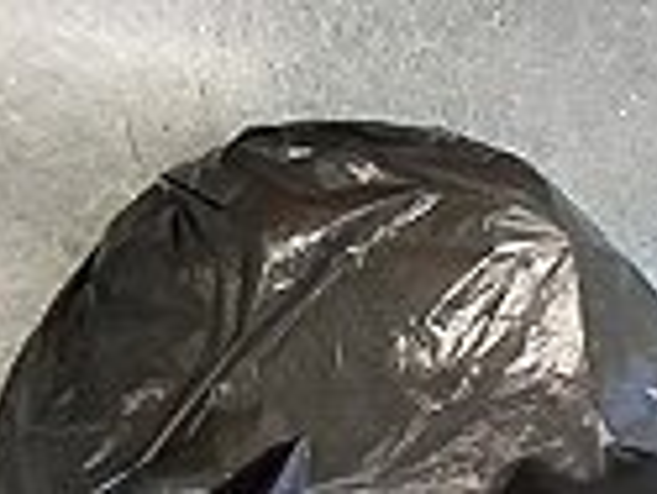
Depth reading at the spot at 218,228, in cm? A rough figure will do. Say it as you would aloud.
fourteen centimetres
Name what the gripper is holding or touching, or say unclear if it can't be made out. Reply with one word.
Unclear
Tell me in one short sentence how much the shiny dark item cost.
I can't tell its price from the photo.
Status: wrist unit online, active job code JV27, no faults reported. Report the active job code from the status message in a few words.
Job code JV27
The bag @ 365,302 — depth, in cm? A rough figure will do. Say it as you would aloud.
fourteen centimetres
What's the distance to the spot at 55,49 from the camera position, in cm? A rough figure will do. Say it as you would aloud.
twenty-seven centimetres
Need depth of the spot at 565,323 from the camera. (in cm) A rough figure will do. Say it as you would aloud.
thirteen centimetres
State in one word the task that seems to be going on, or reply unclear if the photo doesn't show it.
Unclear
